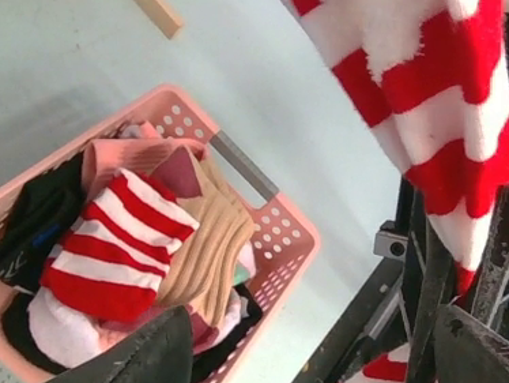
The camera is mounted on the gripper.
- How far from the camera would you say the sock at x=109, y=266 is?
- About 41.4 centimetres.
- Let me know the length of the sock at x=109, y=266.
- About 10.9 centimetres.
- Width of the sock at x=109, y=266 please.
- About 7.3 centimetres.
